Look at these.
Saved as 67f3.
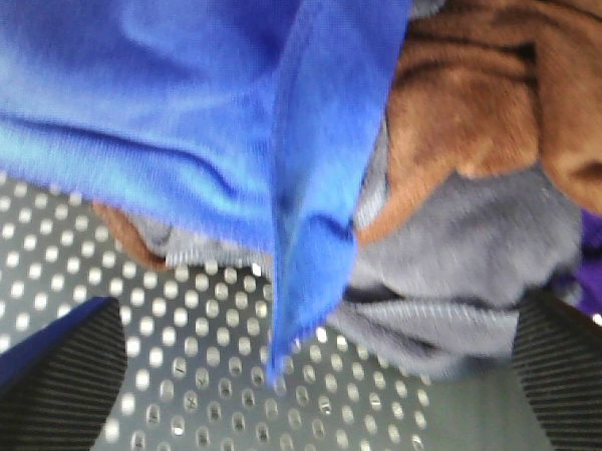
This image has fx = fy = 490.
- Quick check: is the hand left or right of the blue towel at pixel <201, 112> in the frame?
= right
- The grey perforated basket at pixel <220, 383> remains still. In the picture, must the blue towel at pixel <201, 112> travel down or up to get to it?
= down
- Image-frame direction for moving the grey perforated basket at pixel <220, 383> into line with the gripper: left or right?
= right
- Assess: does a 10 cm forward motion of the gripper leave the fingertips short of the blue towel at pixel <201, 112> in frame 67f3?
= No
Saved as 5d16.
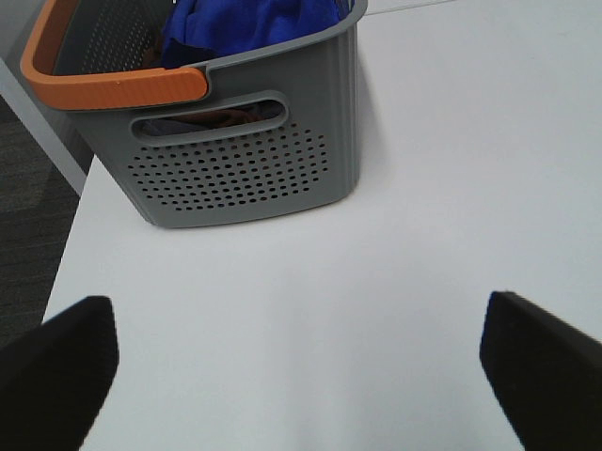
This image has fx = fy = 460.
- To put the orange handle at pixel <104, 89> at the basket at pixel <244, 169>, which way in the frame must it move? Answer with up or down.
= down
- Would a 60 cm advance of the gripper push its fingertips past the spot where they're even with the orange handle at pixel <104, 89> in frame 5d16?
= Yes
